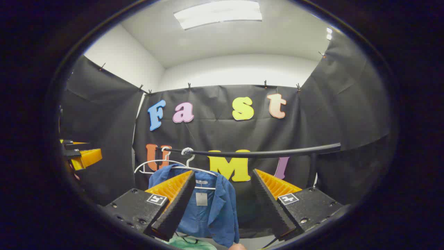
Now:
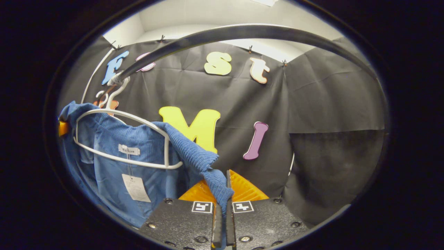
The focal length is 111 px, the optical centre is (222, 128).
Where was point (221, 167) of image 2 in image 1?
[255, 189]
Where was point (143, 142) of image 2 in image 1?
[208, 178]
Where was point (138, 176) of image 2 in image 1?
[205, 192]
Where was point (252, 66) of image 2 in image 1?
[270, 104]
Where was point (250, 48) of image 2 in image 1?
[265, 82]
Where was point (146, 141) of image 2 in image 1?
[209, 178]
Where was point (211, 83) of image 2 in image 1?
[240, 128]
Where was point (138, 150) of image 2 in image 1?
[206, 181]
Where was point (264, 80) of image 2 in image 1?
[282, 115]
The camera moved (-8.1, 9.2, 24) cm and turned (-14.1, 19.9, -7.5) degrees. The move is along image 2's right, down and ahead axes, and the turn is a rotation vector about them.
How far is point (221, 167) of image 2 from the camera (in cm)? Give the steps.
In image 1: (255, 189)
Lens distortion: too large to triangulate
Depth by eye ≈ 62.2 cm
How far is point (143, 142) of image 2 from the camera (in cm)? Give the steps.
In image 1: (208, 178)
Lens distortion: too large to triangulate
Depth by eye ≈ 14.9 cm
